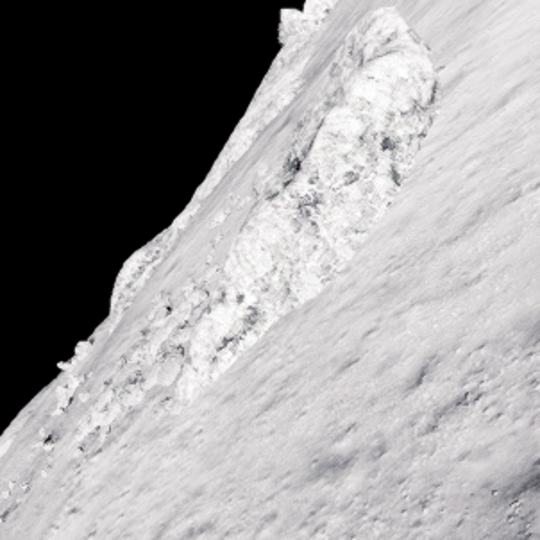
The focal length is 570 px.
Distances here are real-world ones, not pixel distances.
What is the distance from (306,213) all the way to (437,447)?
8351mm

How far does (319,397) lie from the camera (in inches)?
449

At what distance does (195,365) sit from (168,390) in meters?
2.11

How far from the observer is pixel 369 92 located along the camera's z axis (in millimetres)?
15030

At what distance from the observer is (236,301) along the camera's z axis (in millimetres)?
15786

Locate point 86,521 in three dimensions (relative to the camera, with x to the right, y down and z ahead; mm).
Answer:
(-5299, 7278, 15810)

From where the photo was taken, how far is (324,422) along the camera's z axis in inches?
420

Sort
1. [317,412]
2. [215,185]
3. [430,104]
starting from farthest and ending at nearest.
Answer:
1. [215,185]
2. [430,104]
3. [317,412]

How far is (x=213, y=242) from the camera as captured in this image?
2283cm

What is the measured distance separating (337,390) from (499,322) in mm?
3472

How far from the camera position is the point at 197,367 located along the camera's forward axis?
1592 centimetres

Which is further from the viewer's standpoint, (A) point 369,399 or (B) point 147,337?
(B) point 147,337

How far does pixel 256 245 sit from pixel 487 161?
5990 millimetres

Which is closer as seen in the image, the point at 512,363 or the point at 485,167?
the point at 512,363

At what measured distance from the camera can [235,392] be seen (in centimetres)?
1443

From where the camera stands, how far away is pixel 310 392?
1179cm

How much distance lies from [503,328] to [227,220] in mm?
15751

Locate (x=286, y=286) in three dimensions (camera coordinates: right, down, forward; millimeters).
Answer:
(429, 517, 15150)

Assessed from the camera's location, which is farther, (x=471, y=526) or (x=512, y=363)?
(x=512, y=363)

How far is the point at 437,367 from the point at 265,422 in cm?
442

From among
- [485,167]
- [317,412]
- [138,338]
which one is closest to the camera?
[317,412]

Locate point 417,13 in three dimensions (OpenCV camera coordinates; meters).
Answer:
(5.50, -9.48, 22.51)

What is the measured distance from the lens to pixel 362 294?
13.1 meters
